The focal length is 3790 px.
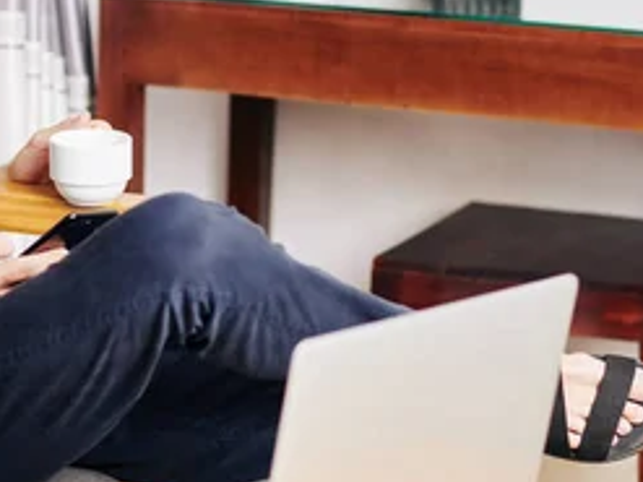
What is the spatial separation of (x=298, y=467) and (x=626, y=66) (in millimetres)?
1984

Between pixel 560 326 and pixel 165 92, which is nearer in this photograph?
pixel 560 326

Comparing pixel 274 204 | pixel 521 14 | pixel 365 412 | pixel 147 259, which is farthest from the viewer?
pixel 274 204

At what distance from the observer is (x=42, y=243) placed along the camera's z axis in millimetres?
3828

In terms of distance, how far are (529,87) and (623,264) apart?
326 millimetres

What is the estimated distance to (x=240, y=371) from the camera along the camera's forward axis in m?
3.46

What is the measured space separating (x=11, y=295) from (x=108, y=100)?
1.61 meters

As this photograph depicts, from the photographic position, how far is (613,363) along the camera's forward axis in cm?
368

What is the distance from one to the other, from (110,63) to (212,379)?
132 centimetres

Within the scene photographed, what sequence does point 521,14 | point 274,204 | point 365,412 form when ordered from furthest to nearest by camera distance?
point 274,204 > point 521,14 > point 365,412

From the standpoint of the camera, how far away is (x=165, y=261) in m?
3.34

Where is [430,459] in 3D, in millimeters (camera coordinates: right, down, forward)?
(84, 169, 2931)

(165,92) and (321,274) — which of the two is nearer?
(321,274)

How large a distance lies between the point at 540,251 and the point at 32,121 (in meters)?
0.72

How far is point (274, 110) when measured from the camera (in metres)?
5.71

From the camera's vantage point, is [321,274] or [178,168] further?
[178,168]

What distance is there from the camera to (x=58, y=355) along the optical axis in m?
3.40

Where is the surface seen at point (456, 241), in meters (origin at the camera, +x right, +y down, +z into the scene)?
(0.18, 0.00, 5.10)

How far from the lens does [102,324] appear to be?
336 centimetres

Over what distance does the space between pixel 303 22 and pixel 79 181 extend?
3.01ft

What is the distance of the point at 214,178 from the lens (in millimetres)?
5784

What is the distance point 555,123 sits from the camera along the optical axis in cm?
509

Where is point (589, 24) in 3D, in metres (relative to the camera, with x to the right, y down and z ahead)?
(0.33, -0.27, 4.69)
